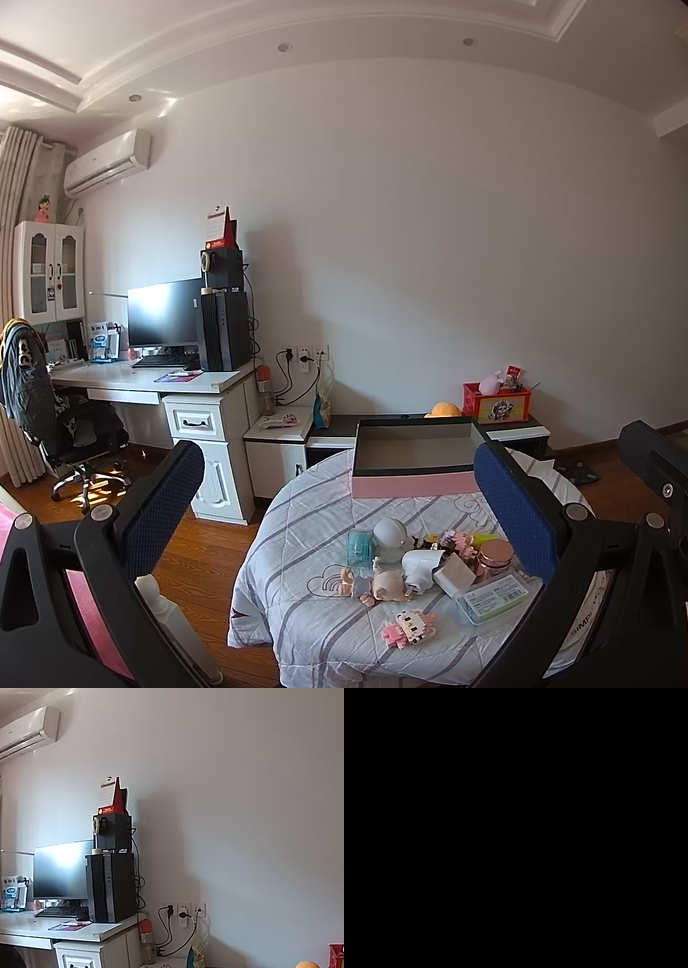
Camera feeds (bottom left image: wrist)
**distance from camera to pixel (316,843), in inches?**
Its depth is about 60.9 in.

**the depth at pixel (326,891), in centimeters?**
The camera is 149.1 cm from pixel (326,891).

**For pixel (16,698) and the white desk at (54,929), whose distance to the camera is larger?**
Pixel (16,698) is more distant.

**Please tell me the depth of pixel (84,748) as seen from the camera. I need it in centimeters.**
Estimated at 216.8 cm.

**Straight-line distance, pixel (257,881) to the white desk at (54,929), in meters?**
Around 1.167 m, point to point.

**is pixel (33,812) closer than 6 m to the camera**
Yes

